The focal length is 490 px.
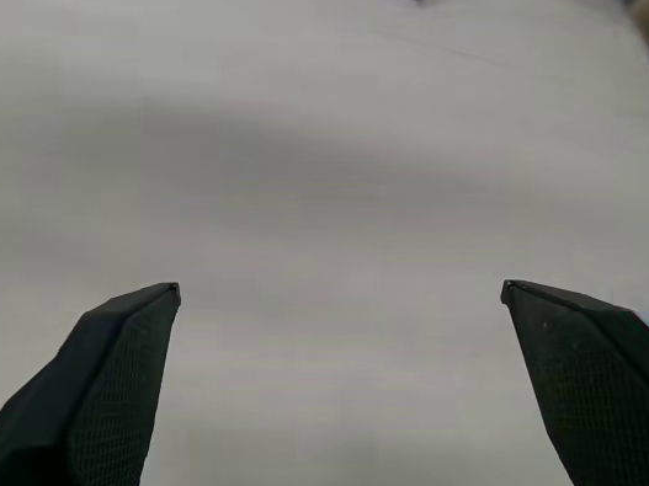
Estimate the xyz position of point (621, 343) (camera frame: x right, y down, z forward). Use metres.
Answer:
(0.042, 0.014, 0.071)

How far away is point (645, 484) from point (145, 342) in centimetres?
7.5

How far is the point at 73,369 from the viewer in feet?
0.204

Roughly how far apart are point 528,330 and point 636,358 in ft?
0.092

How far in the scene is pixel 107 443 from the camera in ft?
0.209

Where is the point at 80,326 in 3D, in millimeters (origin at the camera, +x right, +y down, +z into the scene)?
(-37, 13, 71)

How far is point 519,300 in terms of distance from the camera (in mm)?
100

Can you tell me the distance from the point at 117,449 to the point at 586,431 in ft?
0.232

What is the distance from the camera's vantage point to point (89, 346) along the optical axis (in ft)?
0.217

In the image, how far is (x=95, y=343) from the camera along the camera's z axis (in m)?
0.067

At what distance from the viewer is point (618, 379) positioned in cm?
6.9

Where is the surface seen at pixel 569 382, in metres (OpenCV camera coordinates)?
(0.040, 0.023, 0.082)

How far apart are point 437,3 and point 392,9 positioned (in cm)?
5.0

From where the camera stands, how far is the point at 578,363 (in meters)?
0.079

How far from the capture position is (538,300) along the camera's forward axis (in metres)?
0.093

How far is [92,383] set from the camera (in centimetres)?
6.0

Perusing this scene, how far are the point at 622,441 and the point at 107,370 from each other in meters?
0.071
